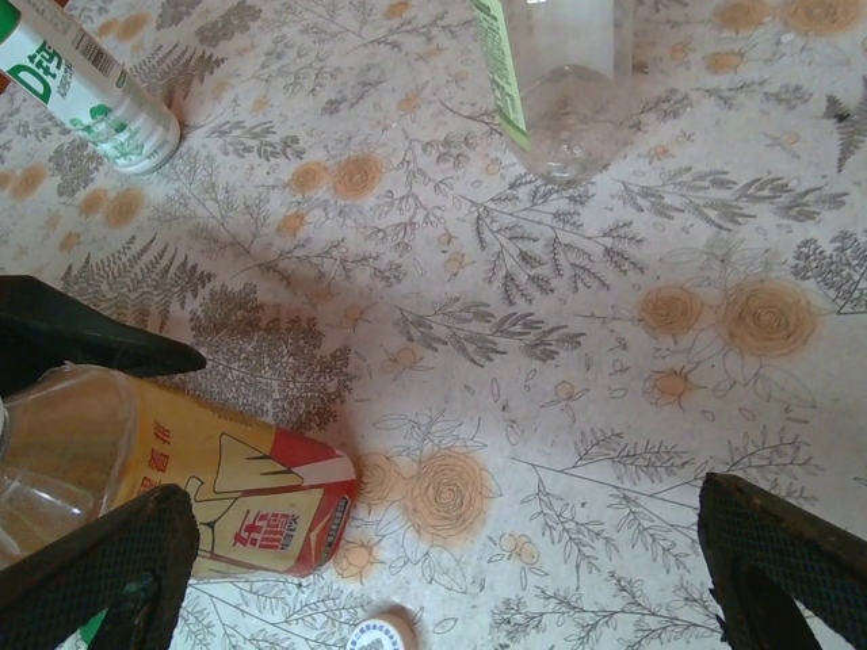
Does a leftward translation of the gripper move it toward the white bottle at 49,54?
=> yes
In this image, which way should the gripper move vertically to get farther from the printed code at 88,48? Answer up or down.
=> down
Hey, the gripper's getting a bit close to the printed code at 88,48 — which way should it scoot sideways to line up?
=> left
